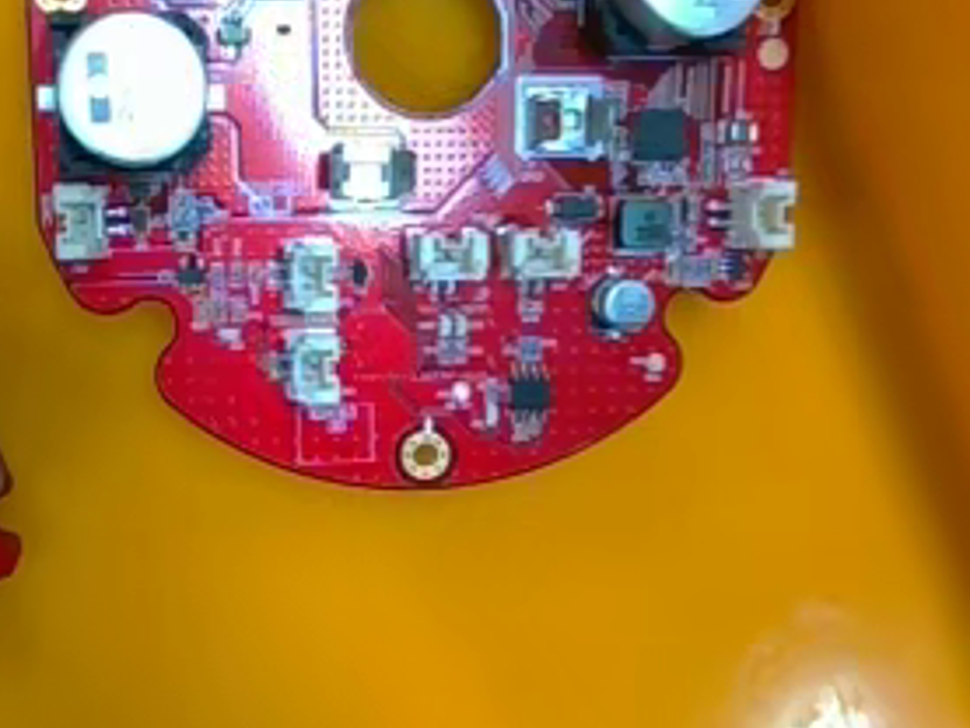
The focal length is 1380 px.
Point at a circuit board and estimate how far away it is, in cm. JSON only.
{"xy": [316, 271], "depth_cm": 16.0}
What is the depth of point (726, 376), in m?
0.189
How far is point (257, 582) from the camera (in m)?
0.192
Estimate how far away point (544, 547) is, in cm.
19.5
